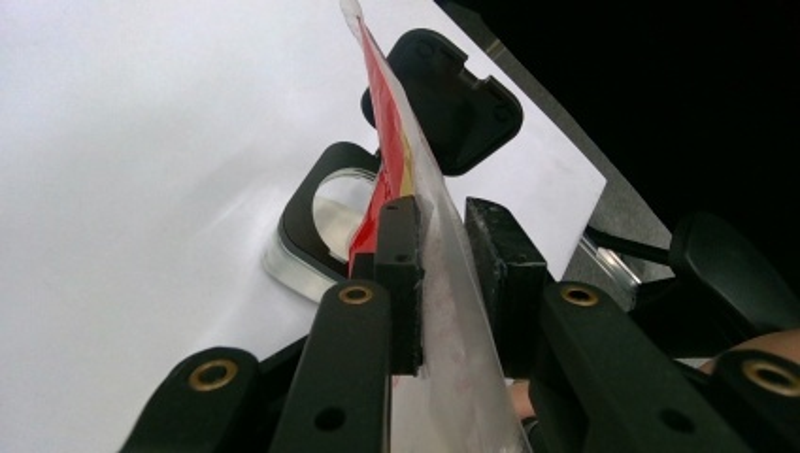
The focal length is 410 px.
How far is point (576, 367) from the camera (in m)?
0.062
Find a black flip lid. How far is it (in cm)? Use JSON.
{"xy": [444, 100], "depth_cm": 20.1}
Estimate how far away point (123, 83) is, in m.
0.270
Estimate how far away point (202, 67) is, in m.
0.298
